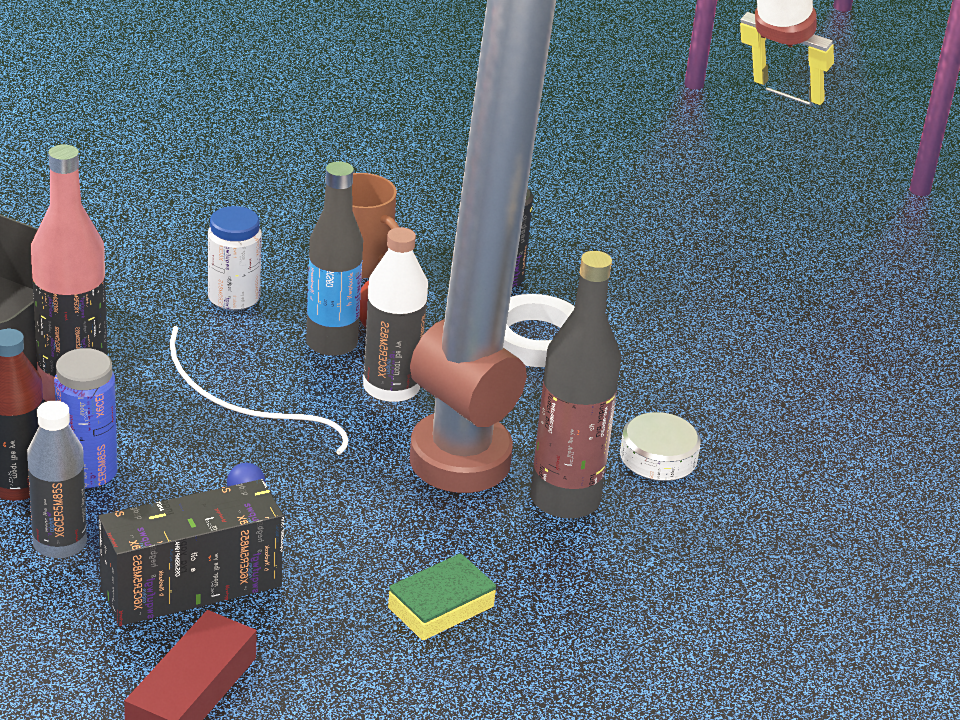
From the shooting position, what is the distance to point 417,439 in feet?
7.435

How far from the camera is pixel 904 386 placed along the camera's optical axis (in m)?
2.475

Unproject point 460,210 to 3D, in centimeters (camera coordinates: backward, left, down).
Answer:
(-210.7, 1.9, -14.8)

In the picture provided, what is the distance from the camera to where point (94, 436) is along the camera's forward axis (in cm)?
216.9

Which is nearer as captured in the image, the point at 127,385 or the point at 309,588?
the point at 309,588

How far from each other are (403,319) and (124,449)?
33.0 centimetres

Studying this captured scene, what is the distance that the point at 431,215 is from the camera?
269.7 cm

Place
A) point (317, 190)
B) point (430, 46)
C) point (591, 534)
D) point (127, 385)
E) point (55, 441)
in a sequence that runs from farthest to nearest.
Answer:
1. point (430, 46)
2. point (317, 190)
3. point (127, 385)
4. point (591, 534)
5. point (55, 441)

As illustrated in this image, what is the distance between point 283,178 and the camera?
2741mm

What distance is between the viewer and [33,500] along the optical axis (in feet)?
6.861

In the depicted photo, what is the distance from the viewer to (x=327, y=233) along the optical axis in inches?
92.55

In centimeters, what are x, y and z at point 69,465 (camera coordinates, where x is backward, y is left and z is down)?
(-206.1, 39.8, 10.2)

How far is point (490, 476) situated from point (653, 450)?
7.10 inches

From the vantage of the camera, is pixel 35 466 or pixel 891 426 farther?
pixel 891 426

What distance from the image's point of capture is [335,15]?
3122 millimetres

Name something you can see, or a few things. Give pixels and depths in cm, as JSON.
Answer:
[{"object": "jar", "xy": [90, 409], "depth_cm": 214.7}]

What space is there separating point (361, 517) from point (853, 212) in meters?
0.911

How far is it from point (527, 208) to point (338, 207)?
27.6cm
